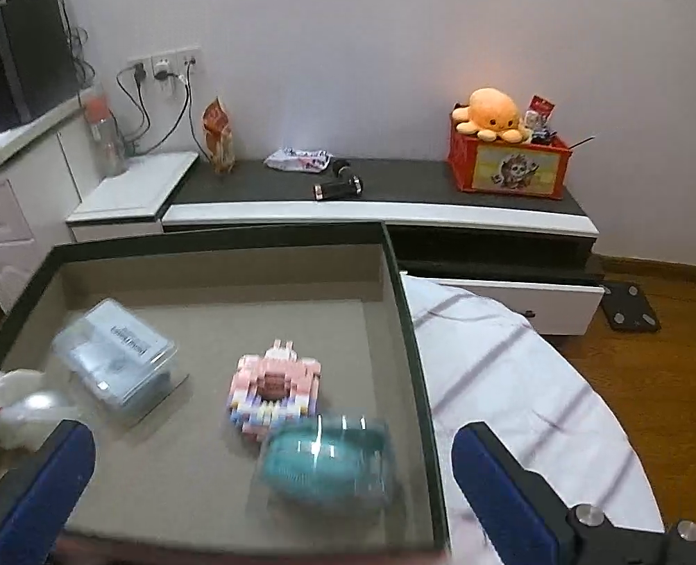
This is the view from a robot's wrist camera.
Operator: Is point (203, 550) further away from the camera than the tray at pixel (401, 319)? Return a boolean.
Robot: false
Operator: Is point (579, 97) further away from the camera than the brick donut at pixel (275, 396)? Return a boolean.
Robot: true
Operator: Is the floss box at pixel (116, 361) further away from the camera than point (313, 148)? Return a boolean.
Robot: false
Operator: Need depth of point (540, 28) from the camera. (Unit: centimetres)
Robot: Roughly 102.0 centimetres.
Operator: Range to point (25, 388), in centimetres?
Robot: I'd say 20.1 centimetres.
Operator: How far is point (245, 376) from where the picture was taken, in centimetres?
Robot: 24.0 centimetres or so.
